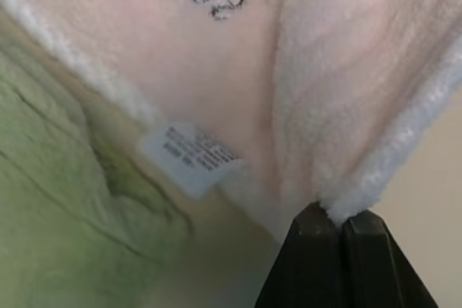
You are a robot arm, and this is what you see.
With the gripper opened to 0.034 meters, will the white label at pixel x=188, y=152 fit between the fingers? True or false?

True

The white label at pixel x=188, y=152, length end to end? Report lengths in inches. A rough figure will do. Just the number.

1

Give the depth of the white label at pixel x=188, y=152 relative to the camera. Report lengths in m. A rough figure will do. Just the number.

0.17

